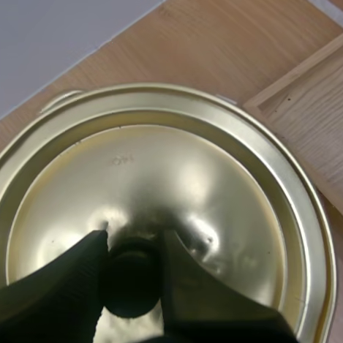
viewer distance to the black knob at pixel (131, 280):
10.8 centimetres
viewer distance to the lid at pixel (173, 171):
13.9 centimetres
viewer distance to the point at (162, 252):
10.4 centimetres
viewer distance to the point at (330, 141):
22.0 centimetres
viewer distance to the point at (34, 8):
30.3 centimetres
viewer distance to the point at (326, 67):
23.4 centimetres
